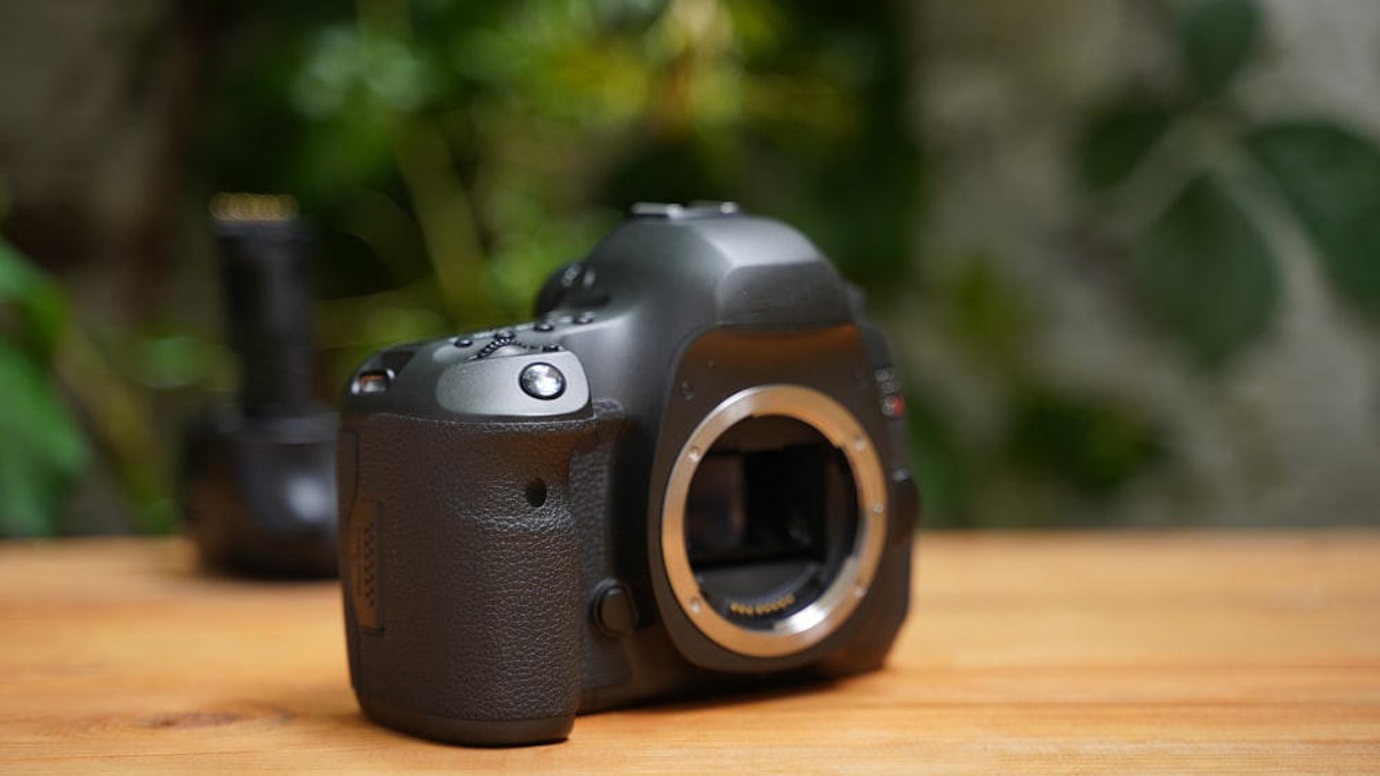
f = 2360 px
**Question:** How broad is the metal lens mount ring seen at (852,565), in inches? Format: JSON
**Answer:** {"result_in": 2.6}

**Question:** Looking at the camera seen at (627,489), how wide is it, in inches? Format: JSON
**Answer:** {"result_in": 5.7}

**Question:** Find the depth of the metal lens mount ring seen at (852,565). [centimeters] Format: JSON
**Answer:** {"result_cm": 59.0}

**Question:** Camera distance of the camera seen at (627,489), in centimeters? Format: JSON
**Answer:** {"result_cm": 56.0}

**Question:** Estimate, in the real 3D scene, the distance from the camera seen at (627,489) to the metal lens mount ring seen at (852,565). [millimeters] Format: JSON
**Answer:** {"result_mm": 66}

